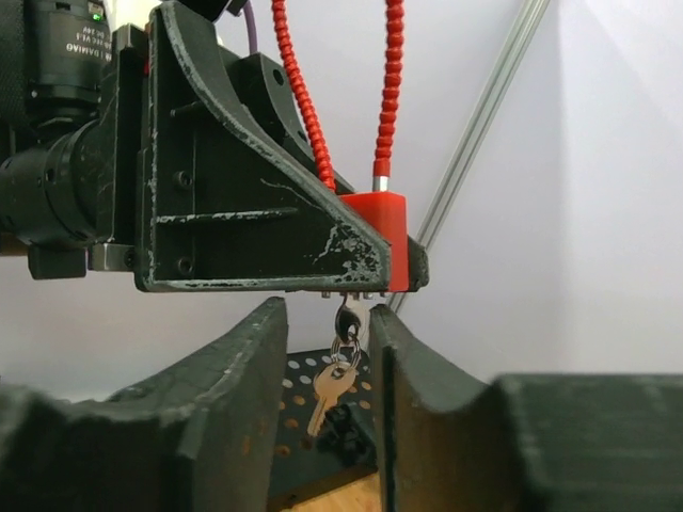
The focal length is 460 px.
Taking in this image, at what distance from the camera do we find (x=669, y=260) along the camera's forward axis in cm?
67.0

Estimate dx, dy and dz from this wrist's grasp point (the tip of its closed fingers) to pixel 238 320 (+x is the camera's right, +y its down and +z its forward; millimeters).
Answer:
(-187, 103, 708)

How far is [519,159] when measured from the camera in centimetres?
87.4

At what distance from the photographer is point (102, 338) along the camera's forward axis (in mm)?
736

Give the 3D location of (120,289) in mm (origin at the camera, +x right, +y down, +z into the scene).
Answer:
(-345, 52, 713)

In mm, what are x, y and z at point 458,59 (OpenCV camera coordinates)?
(215, -362, 836)

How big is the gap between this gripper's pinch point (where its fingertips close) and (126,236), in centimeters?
7.4

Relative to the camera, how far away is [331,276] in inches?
5.32

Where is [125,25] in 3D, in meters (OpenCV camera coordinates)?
(-0.082, -0.088, 0.172)

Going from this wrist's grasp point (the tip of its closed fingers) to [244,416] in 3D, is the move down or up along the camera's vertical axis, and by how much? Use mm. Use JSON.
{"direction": "down", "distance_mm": 18}

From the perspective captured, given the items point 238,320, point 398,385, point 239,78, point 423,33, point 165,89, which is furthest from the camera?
point 238,320

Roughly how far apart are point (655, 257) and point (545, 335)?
214mm

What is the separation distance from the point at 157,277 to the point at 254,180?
0.149 feet

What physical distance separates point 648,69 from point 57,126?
0.831 meters

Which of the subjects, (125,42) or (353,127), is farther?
(353,127)

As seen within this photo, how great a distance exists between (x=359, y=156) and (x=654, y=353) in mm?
566

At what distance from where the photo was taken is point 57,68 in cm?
20.9

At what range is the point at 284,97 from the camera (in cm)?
19.5

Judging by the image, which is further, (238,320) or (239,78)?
(238,320)

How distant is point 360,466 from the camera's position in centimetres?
74.3

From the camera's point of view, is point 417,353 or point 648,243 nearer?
point 417,353

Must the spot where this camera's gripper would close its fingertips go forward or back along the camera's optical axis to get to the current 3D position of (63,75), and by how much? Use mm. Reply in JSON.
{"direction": "forward", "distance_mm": 60}

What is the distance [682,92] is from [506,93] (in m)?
0.305

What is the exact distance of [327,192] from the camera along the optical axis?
0.451ft

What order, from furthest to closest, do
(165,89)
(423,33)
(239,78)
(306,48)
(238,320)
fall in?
(238,320), (423,33), (306,48), (239,78), (165,89)

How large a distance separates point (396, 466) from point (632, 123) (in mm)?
834

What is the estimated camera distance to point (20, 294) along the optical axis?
639 mm
